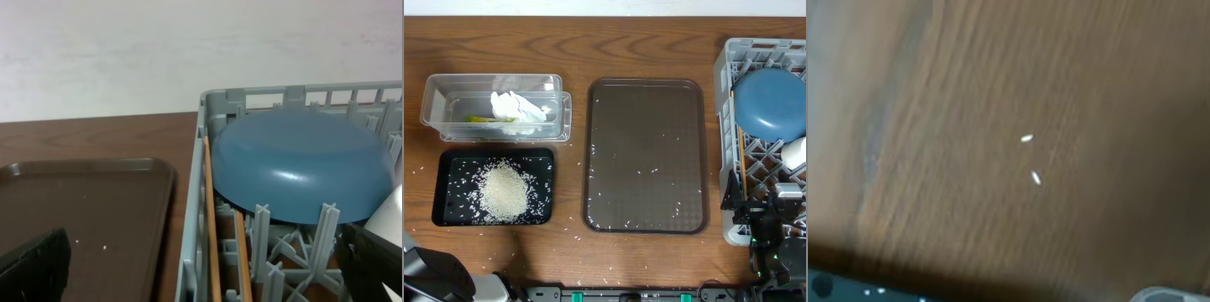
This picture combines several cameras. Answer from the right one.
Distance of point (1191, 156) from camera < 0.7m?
yep
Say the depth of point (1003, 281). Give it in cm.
33
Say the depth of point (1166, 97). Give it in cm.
35
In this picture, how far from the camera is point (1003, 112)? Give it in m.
0.33
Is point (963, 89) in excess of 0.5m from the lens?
nope
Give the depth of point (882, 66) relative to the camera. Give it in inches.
12
